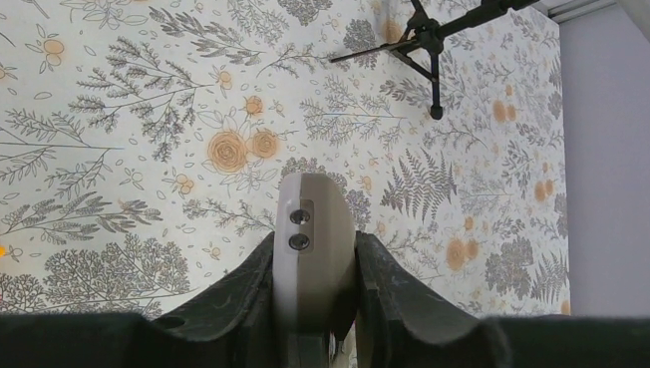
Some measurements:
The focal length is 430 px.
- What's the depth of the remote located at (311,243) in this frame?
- 4 in
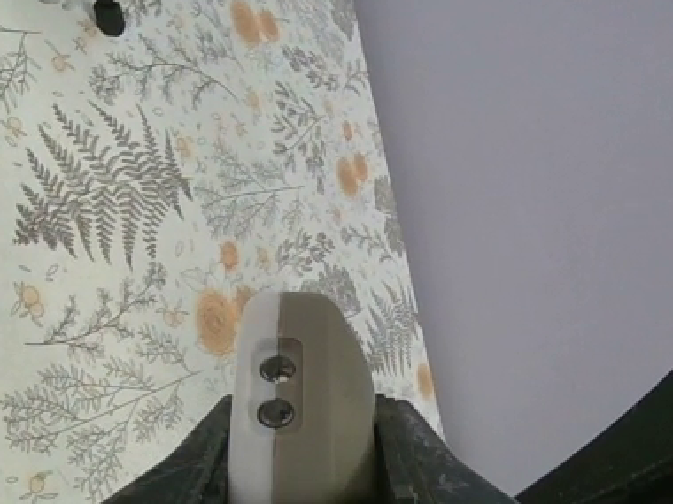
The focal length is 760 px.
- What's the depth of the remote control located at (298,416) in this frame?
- 4 in
